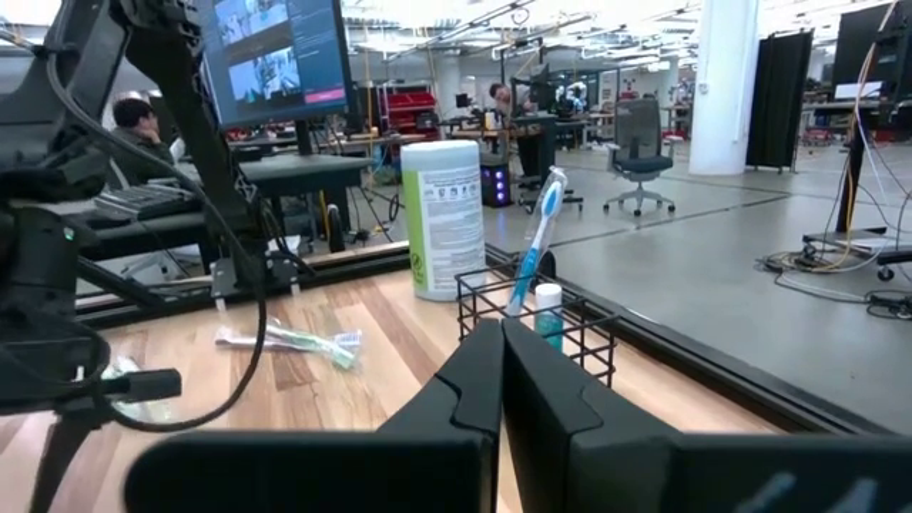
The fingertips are 21.0 centimetres off the tabletop.
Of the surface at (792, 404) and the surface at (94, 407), the surface at (94, 407) is higher.
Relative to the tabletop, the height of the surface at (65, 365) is 13.0 centimetres.
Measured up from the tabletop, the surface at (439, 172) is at 17.5 centimetres.
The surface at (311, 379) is 0.0 centimetres above the tabletop.
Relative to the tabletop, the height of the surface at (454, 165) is 18.3 centimetres.
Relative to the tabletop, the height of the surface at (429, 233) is 9.6 centimetres.
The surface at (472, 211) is 11.8 centimetres above the tabletop.
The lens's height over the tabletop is 26.3 centimetres.
